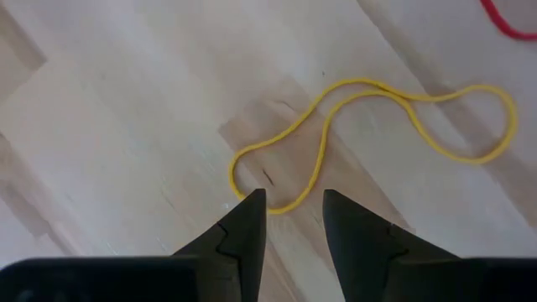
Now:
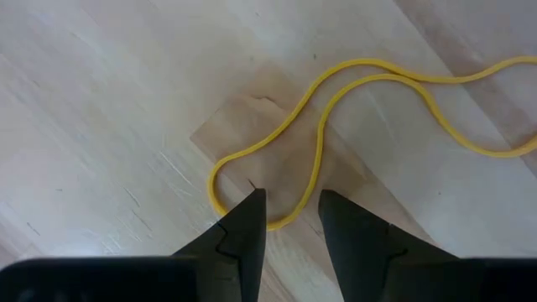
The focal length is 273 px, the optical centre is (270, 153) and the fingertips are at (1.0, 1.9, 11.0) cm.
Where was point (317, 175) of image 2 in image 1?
[319, 168]
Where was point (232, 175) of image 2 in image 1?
[249, 164]
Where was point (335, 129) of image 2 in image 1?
[336, 131]
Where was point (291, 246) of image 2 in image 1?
[293, 229]
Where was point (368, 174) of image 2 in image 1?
[362, 170]
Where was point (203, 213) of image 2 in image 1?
[223, 196]
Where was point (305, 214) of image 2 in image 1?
[307, 201]
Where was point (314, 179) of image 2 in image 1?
[316, 172]
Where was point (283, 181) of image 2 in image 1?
[290, 172]
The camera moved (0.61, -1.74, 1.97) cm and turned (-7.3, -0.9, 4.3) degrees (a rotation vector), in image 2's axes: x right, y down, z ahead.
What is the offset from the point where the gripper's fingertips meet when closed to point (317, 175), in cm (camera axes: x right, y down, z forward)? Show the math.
Match in image 1: (319, 168)
Lens distortion: small
Corrected for the turn = (319, 168) rotated by (7.3, 0.9, -4.3) degrees = (323, 129)
Parallax in y = 129 - 175 = -46 px
Pixels from centre = 129 - 153 = -24 px
Depth = (focal length * move down - pixels from centre * move ahead) / parallax = (273 * (-1.74) - (-24) * 1.97) / (-46) = (-475.02 - (-47.28)) / (-46) = -427.74 / (-46) = 9.3 cm
Right of the camera = (x - centre x) * depth / focal length = (317 - 270) * 9.3 / 273 = 1.6 cm
Down from the camera = (y - centre y) * depth / focal length = (175 - 153) * 9.3 / 273 = 0.7 cm
Offset = (right, down, depth) - fingertips = (1.6, 0.7, 9.3) - (1.0, 1.9, 11.0) = (0.6, -1.2, -1.7) cm
Would the fingertips close on that exact spot? maybe
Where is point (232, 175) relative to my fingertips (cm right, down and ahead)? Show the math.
Match in image 1: (249, 164)
Lens distortion: small
Corrected for the turn = (249, 164) rotated by (7.3, 0.9, -4.3) degrees = (253, 131)
Parallax in y = 131 - 175 = -44 px
Pixels from centre = 131 - 153 = -22 px
Depth = (focal length * move down - pixels from centre * move ahead) / parallax = (273 * (-1.74) - (-22) * 1.97) / (-44) = (-475.02 - (-43.34)) / (-44) = -431.68 / (-44) = 9.8 cm
Right of the camera = (x - centre x) * depth / focal length = (232 - 270) * 9.8 / 273 = -1.4 cm
Down from the camera = (y - centre y) * depth / focal length = (175 - 153) * 9.8 / 273 = 0.8 cm
Offset = (right, down, depth) - fingertips = (-1.4, 0.8, 9.8) - (1.0, 1.9, 11.0) = (-2.4, -1.1, -1.2) cm
Would the fingertips close on that exact spot? maybe
